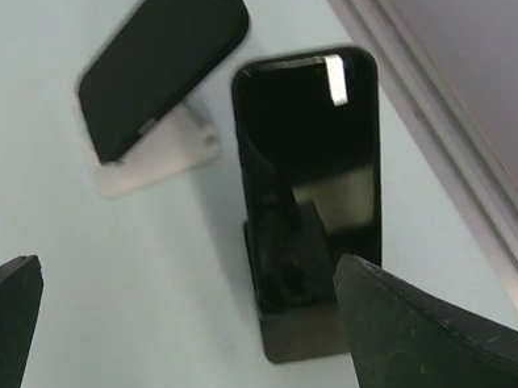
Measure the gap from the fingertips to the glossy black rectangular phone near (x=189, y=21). approximately 19.8 centimetres
